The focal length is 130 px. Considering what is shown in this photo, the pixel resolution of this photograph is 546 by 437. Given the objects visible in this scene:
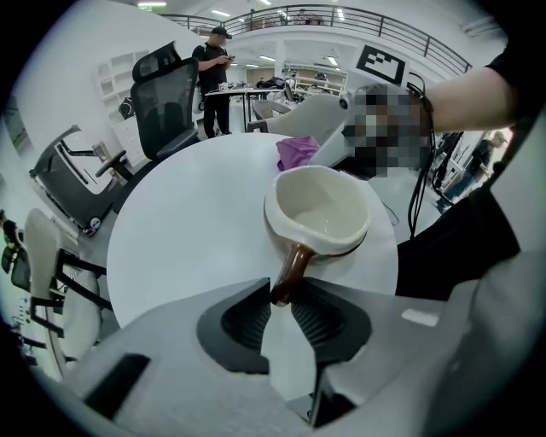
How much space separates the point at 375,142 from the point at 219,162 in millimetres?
274

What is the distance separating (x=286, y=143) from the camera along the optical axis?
8.46 inches

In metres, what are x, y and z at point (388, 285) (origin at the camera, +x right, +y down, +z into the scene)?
(0.165, 0.104, 0.144)

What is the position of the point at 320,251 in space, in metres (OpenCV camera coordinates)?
(0.030, 0.025, 0.088)

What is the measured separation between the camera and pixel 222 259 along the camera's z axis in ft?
0.481

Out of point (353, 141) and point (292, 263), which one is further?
point (353, 141)

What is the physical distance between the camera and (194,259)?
0.139 metres

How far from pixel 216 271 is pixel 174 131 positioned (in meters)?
0.880

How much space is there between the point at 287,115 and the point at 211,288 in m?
0.781

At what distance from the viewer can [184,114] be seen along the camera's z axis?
50.5 centimetres

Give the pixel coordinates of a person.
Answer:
(212, 76)

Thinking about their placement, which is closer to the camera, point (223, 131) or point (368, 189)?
point (368, 189)

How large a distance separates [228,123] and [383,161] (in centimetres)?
211.9

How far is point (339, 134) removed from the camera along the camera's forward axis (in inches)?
5.24

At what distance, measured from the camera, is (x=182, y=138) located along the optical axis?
40.0 cm

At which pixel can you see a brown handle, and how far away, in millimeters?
(293, 265), 88 millimeters

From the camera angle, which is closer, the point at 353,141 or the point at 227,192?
the point at 353,141

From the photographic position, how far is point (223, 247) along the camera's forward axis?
15.5 cm

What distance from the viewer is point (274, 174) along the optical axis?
23.2cm
